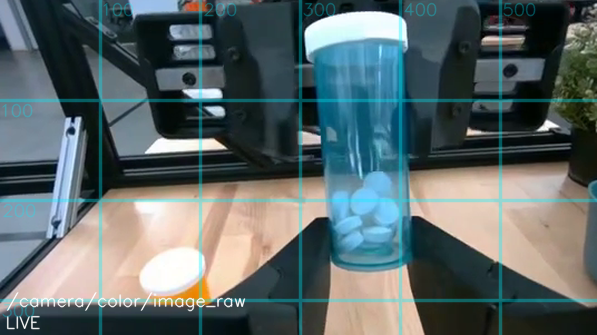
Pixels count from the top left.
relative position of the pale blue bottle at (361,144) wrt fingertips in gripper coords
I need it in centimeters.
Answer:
You'd move 0.3 centimetres to the left, 3.0 centimetres up and 0.9 centimetres back.
